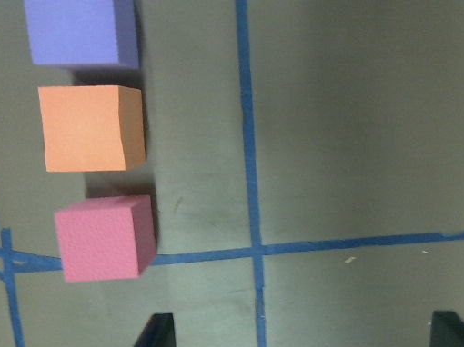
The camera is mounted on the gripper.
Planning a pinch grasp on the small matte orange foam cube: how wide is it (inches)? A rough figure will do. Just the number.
3
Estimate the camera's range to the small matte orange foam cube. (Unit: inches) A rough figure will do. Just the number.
12
